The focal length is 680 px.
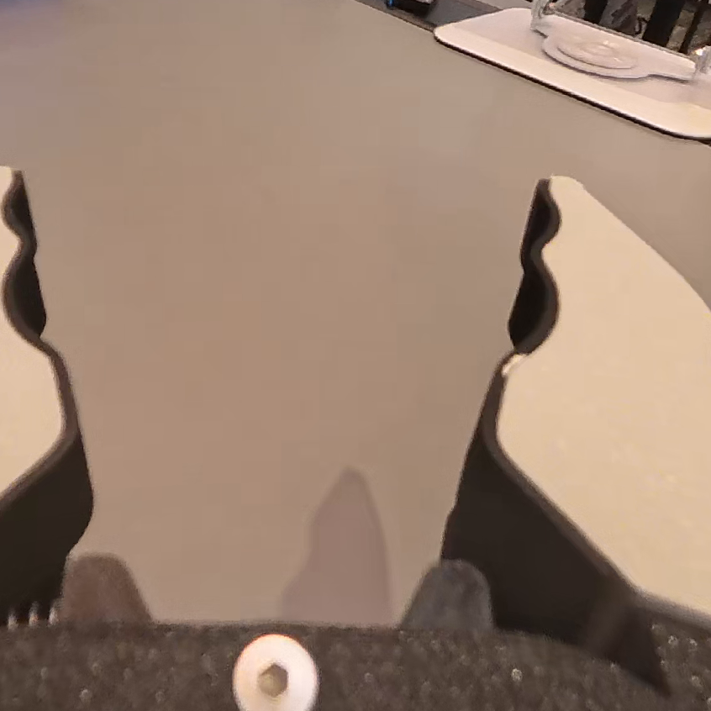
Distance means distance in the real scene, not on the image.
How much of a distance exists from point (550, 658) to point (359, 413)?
182mm

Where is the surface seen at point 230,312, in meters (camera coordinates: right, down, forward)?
(-0.051, -0.020, 0.262)

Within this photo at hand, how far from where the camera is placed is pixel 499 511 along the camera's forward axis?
0.077m

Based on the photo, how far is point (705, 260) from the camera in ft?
1.137

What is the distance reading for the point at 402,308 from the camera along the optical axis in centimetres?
28.1

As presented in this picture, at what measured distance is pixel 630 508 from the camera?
0.074m

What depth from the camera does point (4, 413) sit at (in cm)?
7.3

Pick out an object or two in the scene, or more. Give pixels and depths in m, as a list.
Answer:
- bare grey worktop (260, 88): 0.408 m

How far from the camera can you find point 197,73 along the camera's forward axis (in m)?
0.409

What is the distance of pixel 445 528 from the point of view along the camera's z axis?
0.708 feet

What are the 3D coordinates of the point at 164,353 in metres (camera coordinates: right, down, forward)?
(-0.070, -0.004, 0.240)

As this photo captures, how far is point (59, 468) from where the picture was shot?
0.070 meters
